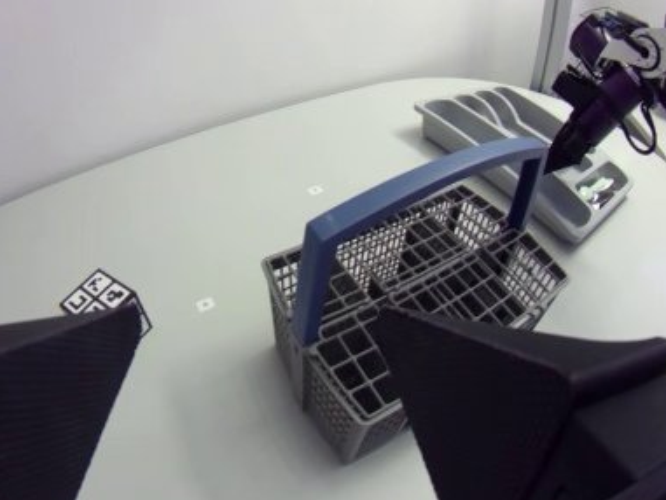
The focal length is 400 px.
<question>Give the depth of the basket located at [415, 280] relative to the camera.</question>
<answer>about 288 mm</answer>
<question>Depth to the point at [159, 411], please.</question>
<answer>about 318 mm</answer>
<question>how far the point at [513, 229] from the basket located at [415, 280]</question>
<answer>about 116 mm</answer>
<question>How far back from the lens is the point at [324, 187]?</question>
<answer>about 564 mm</answer>
